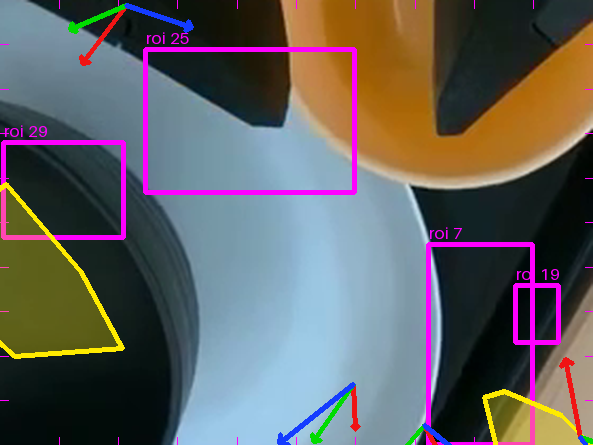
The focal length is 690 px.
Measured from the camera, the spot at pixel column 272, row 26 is 9.8 cm away.
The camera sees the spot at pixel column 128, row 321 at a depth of 27.4 cm.
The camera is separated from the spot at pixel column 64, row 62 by 26.1 cm.
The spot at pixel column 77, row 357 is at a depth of 27.8 cm.
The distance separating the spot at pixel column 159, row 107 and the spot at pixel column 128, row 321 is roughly 8.1 cm.
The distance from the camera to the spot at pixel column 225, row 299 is 27.7 cm.
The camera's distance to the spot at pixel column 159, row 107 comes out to 25.8 cm.
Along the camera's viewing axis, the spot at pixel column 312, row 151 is 24.8 cm out.
